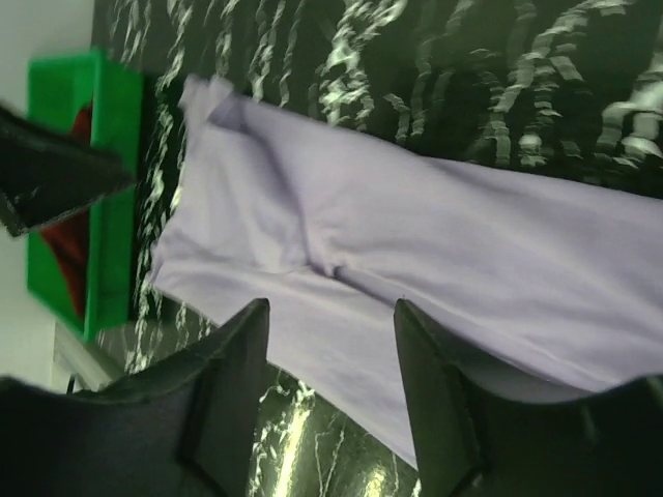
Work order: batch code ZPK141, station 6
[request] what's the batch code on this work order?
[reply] The batch code is ZPK141.
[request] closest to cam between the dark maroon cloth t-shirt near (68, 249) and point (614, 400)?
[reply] Point (614, 400)
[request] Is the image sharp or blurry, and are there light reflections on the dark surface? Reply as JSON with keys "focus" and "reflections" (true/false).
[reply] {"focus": "blurry", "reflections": true}
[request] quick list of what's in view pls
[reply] There's a pale lavender cloth on a dark marble-patterned surface, a green bin with red fabric in it, black gripper fingers and another dark blurry object at the left.
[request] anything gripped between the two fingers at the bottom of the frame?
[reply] No, nothing gripped
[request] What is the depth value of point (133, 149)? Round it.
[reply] 53 cm
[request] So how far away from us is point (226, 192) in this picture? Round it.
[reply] 42 cm
